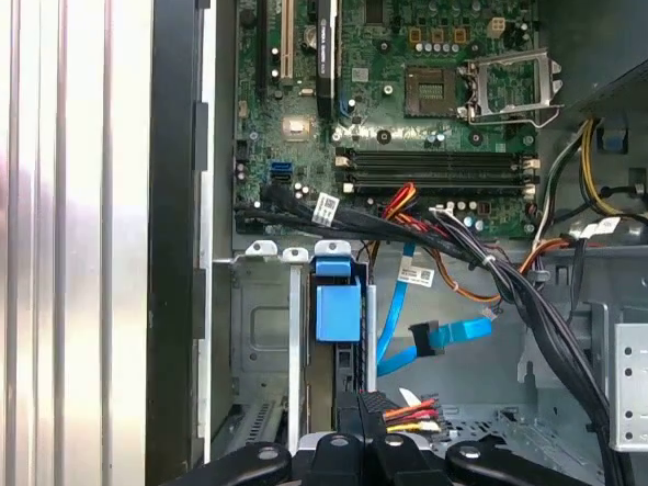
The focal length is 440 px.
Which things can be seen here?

There is a green circuit board, memory slots, an open processor socket, black cable bundles, bright blue cables, a blue plastic latch and a metal case.

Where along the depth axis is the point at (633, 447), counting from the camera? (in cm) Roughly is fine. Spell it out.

twenty centimetres

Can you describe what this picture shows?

It looks down into an open desktop computer case, with internal parts and bundled cables in view and a robot gripper at the bottom edge.

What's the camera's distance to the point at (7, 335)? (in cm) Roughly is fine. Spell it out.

thirty-seven centimetres

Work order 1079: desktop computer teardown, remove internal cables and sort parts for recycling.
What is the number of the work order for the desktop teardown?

The work order number is 1079.

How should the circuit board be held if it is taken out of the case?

By its edges, avoiding the contacts.

